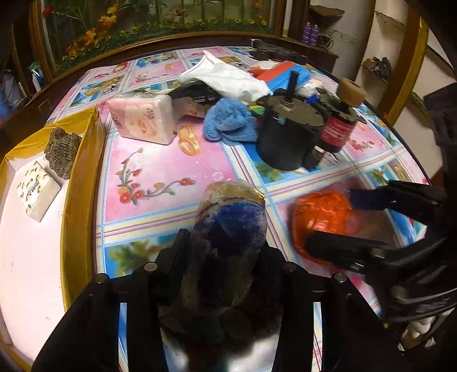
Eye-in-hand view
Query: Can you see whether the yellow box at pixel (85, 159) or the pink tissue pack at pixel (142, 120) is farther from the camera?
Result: The pink tissue pack is the more distant one.
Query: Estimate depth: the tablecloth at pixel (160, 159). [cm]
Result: I'd say 17.0 cm.
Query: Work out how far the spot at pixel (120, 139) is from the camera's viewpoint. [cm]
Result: The camera is 19.1 cm from the spot at pixel (120, 139).
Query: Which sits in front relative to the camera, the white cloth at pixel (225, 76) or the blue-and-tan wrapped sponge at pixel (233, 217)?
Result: I'd say the blue-and-tan wrapped sponge.
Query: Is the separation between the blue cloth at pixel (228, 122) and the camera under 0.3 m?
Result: yes
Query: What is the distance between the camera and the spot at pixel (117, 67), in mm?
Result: Close to 373 mm.
